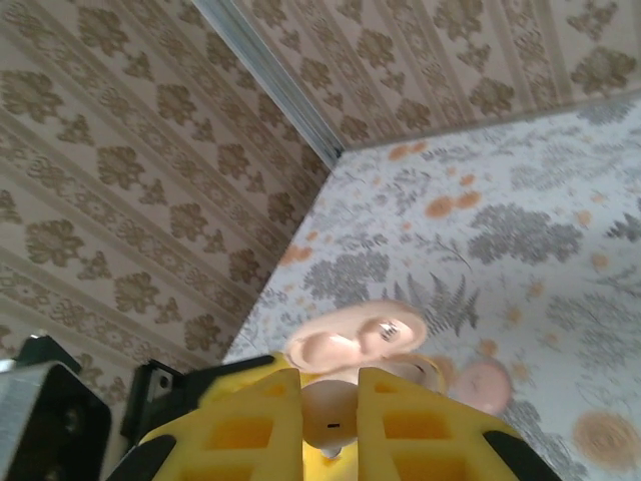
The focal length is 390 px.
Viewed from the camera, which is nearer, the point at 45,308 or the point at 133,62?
the point at 45,308

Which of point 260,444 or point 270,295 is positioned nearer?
point 260,444

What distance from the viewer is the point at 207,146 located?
2.249 ft

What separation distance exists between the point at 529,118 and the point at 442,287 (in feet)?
0.942

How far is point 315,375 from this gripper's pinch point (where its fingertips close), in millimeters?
63

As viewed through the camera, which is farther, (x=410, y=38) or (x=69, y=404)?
(x=410, y=38)

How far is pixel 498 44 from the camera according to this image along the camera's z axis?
526 millimetres

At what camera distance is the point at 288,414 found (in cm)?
7.0

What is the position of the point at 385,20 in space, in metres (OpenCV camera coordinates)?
(0.091, -0.325, 0.575)

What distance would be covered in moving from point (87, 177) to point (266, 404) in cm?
60.1

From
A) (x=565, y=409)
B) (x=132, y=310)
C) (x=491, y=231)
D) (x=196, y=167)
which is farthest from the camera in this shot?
(x=196, y=167)

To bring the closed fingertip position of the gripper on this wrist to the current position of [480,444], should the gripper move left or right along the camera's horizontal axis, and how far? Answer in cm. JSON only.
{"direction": "right", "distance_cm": 2.3}

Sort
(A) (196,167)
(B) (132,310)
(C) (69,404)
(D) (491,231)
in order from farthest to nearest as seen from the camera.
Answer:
(A) (196,167) → (B) (132,310) → (D) (491,231) → (C) (69,404)

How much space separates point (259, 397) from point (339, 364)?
0.248 feet

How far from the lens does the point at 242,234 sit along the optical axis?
74.1 cm

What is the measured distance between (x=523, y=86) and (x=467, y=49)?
9.8 centimetres

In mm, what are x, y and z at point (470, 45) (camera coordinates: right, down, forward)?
(207, -274, 546)

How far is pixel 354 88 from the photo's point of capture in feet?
2.348

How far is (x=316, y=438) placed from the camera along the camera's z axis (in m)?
0.096

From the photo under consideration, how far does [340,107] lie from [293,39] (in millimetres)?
153

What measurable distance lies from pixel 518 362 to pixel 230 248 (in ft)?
1.686

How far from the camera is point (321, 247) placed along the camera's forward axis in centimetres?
66.3

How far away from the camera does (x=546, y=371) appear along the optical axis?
13.63 inches

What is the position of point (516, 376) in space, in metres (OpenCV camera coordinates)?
(0.178, 0.126, 0.358)

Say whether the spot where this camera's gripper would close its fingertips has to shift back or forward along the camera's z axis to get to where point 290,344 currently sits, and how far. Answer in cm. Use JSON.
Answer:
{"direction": "forward", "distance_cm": 5.3}

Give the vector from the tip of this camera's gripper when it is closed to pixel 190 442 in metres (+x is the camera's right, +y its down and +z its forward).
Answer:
(-0.022, -0.003, -0.031)

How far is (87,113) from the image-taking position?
55.7 cm
